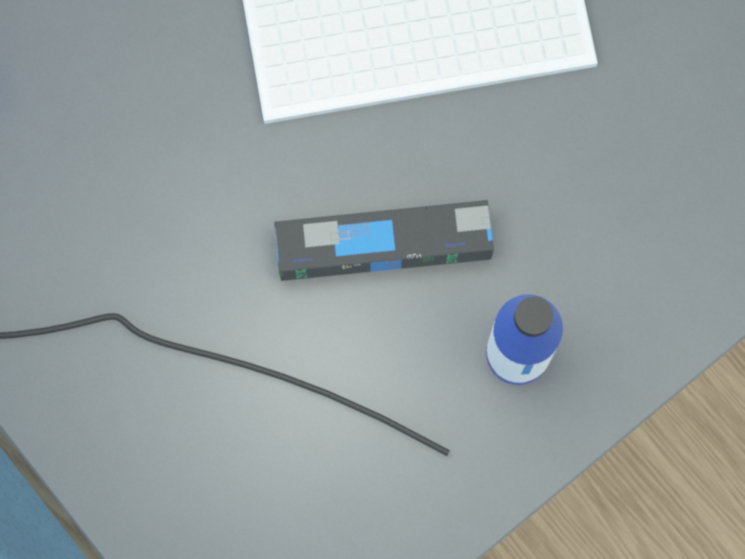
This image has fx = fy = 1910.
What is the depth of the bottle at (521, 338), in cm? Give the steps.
True size ≈ 5.3 cm
Edges: (493, 324), (553, 354)
Size in the image = √((553 − 493)² + (354 − 324)²) = 67 px
Depth = focal length × true size ÷ size in the image = 1910 × 5.3 ÷ 67 = 151.1 cm
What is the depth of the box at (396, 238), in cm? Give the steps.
True size ≈ 18.4 cm
Edges: (277, 251), (490, 229)
Size in the image = √((490 − 277)² + (251 − 229)²) = 214 px
Depth = focal length × true size ÷ size in the image = 1910 × 18.4 ÷ 214 = 164.2 cm
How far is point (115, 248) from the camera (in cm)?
167.6
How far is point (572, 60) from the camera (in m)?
1.696
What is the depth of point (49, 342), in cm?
165.9
